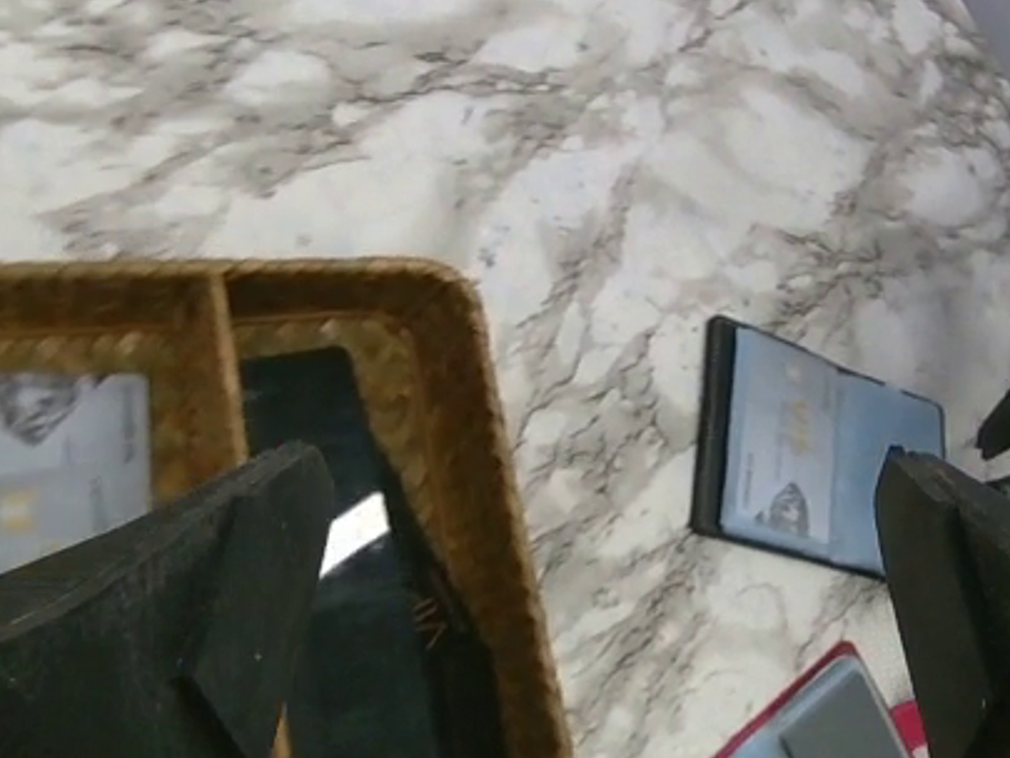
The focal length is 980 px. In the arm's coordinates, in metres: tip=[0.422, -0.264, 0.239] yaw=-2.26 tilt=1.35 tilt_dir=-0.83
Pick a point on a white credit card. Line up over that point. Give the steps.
White credit card: pixel (6, 425)
Where the gripper would land: (270, 645)
Offset right in the picture: about -0.088 m
Offset up in the picture: about 0.056 m
Picture right, in the arm's axes = (cos(yaw), sin(yaw)) = (cos(-2.26), sin(-2.26)) = (-0.636, -0.772)
Picture up, in the arm's axes = (-sin(yaw), cos(yaw)) = (0.772, -0.636)
Move = offset right * picture right + offset up * picture up = -0.088 * (-0.636, -0.772) + 0.056 * (0.772, -0.636) = (0.099, 0.032) m
Goal = tip + move = (0.422, -0.264) + (0.099, 0.032) = (0.521, -0.232) m
Distance to move = sqrt(0.099^2 + 0.032^2) = 0.104 m
Lined up already (within 0.02 m)? 0.104 >= 0.02, so no
